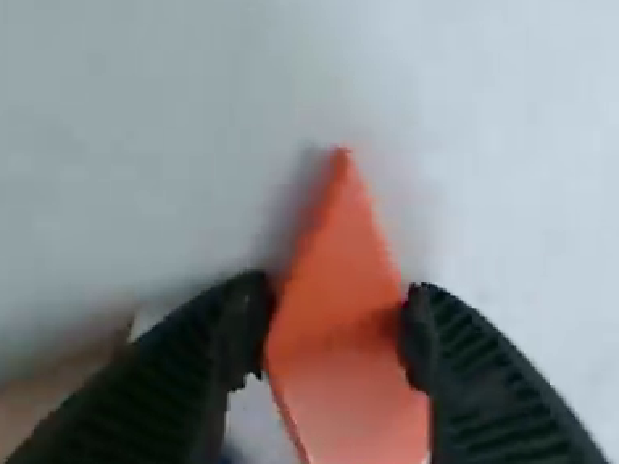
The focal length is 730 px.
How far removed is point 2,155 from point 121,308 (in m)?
0.034

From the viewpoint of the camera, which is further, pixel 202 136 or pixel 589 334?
pixel 589 334

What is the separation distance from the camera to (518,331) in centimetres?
14.6

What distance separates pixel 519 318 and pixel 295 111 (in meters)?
0.061

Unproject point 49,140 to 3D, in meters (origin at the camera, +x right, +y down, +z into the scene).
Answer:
(-0.043, -0.015, 0.120)

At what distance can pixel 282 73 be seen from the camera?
12.3cm

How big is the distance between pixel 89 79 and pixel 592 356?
0.361ft

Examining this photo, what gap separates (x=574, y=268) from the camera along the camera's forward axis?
0.142 m

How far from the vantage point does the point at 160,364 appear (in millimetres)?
105

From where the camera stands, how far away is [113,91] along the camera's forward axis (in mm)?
119

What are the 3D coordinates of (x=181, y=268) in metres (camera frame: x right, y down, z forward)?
(-0.023, 0.006, 0.132)

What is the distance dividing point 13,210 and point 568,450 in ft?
0.302

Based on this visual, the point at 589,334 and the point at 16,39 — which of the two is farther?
the point at 589,334

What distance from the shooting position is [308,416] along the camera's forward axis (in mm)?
133

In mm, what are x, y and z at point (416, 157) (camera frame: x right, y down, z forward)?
(19, -13, 131)

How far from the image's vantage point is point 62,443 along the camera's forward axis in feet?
0.298

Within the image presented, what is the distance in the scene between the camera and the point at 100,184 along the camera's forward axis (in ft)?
0.407

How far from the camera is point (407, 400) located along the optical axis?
138 mm

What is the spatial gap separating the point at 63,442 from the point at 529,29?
3.89 inches

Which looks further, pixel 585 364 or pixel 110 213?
pixel 585 364
